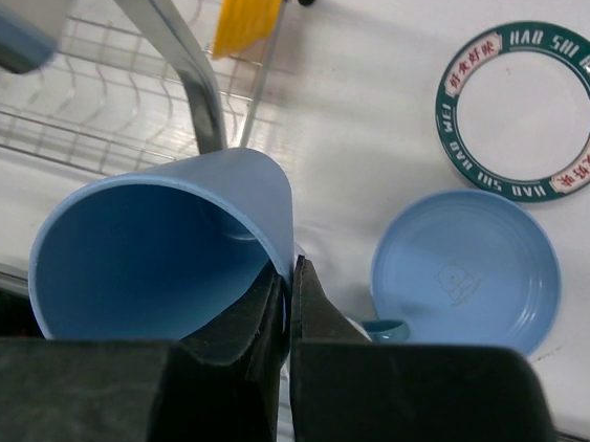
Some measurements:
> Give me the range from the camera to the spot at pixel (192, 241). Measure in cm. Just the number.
22.3
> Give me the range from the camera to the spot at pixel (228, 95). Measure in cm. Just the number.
49.0
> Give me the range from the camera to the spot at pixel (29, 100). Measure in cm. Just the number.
51.0
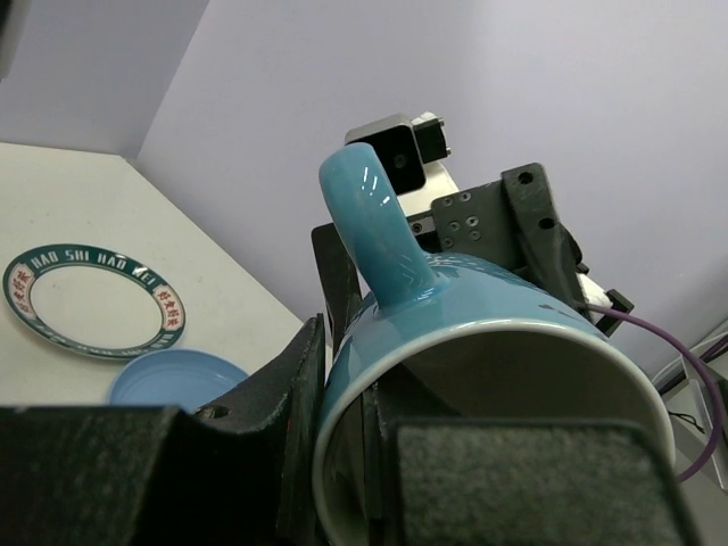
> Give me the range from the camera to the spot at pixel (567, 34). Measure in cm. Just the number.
65.2
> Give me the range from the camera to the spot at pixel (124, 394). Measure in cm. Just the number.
46.3
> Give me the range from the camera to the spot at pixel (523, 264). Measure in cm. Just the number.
22.9
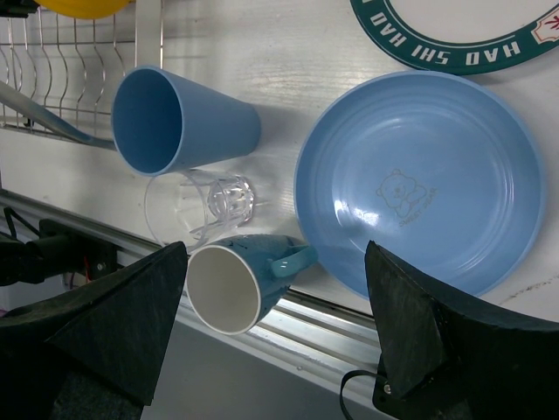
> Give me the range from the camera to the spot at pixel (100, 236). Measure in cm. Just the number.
53.4
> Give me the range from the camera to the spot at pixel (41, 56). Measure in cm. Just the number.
53.8
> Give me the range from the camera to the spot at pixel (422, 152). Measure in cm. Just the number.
29.4
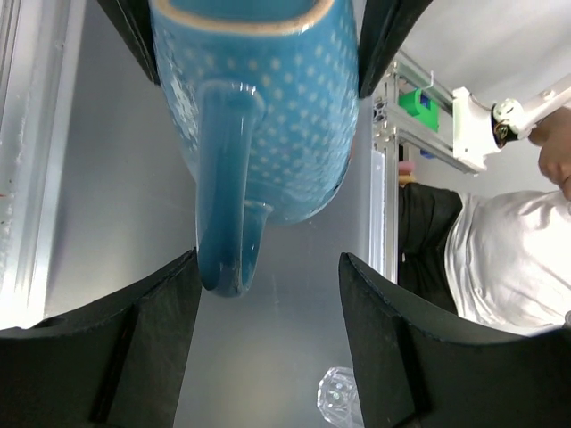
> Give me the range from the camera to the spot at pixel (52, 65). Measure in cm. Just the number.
26.4
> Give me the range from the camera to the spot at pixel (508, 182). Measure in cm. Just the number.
124.1
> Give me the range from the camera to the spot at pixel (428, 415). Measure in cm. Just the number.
6.5
